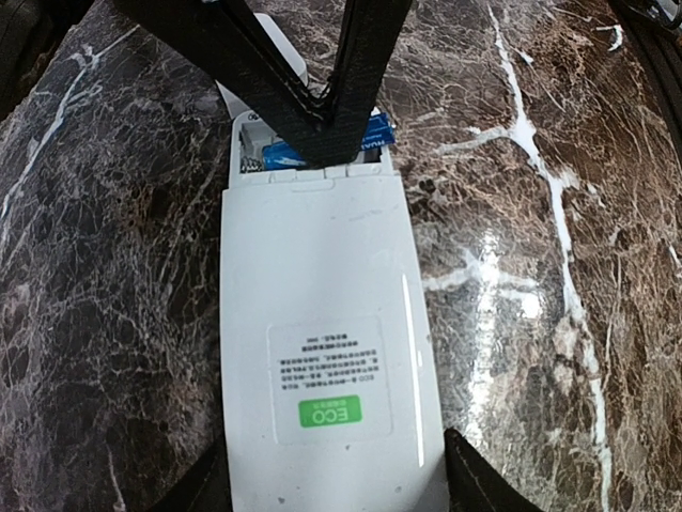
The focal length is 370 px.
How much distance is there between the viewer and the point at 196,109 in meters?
0.135

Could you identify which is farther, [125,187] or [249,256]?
[125,187]

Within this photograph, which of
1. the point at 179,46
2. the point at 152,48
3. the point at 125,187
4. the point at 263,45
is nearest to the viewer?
the point at 179,46

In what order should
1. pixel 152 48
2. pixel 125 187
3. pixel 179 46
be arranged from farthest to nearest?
1. pixel 152 48
2. pixel 125 187
3. pixel 179 46

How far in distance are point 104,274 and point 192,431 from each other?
63 millimetres

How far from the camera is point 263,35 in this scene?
88 millimetres

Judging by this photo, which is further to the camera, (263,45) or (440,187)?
(440,187)

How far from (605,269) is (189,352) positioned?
0.502ft

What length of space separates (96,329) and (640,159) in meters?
0.249

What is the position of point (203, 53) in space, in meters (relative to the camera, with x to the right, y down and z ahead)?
(-0.030, -0.045, 0.068)

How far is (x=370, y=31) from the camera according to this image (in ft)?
0.227

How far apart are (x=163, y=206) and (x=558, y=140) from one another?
0.164 m

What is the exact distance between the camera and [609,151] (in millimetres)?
138

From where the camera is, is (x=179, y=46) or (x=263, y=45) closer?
(x=179, y=46)

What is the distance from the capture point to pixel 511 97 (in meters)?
0.143

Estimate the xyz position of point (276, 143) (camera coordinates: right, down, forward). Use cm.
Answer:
(-2.1, -3.6, 11.4)

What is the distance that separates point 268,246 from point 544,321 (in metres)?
0.094

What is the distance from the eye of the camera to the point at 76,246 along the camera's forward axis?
0.114 metres

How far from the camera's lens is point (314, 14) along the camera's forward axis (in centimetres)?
15.8

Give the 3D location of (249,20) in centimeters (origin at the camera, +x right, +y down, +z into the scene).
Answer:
(-2.4, -6.3, 8.2)

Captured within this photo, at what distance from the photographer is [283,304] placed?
9.2 cm

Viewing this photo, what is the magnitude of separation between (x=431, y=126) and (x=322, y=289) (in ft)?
0.270

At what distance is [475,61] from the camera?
15.0 cm
